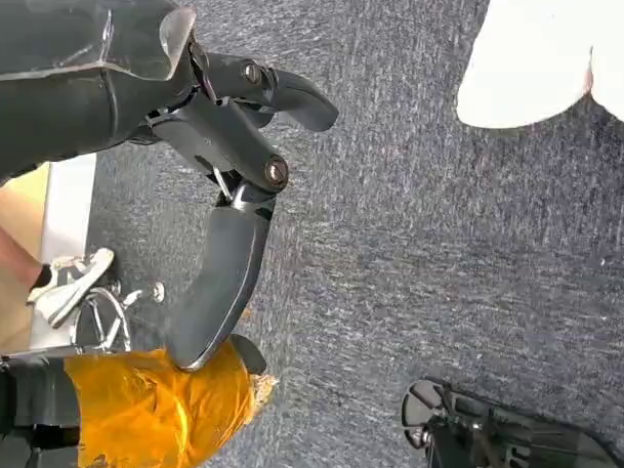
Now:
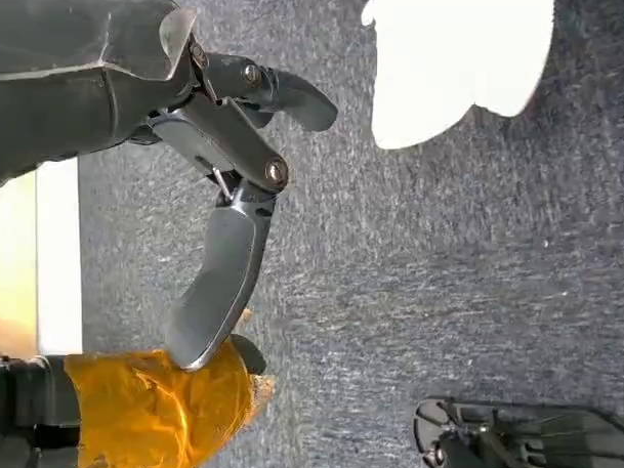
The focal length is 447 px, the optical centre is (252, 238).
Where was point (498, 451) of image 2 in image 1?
[484, 448]
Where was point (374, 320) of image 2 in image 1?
[391, 288]
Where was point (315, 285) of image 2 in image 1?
[337, 237]
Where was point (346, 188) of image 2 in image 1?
[398, 146]
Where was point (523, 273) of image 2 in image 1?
[565, 285]
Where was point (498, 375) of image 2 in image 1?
[504, 376]
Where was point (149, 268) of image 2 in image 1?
[167, 176]
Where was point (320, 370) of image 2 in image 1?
[322, 322]
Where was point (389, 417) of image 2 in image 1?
[381, 384]
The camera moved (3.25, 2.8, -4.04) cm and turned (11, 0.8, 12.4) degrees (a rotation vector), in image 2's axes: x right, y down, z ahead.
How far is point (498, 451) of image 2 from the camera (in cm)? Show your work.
In image 1: (484, 448)
Lens distortion: small
Without the rotation = (484, 448) rotated by (-11, -0.8, -12.4) degrees = (554, 498)
Parallax in x = 554 − 498 = 56 px
Pixels from centre = 554 − 252 = 302 px
Depth = (focal length × move right − pixels from centre × move ahead) / parallax = (447 × 3.25 − 302 × (-4.04)) / 56 = (1452.75 − (-1220.08)) / 56 = 2672.83 / 56 = 47.7 cm
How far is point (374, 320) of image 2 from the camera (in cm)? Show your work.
In image 1: (391, 288)
Lens distortion: small
Without the rotation = (391, 288) rotated by (-11, -0.8, -12.4) degrees = (406, 345)
Parallax in x = 406 − 374 = 32 px
Pixels from centre = 406 − 252 = 154 px
Depth = (focal length × move right − pixels from centre × move ahead) / parallax = (447 × 3.25 − 154 × (-4.04)) / 32 = (1452.75 − (-622.16)) / 32 = 2074.91 / 32 = 64.8 cm
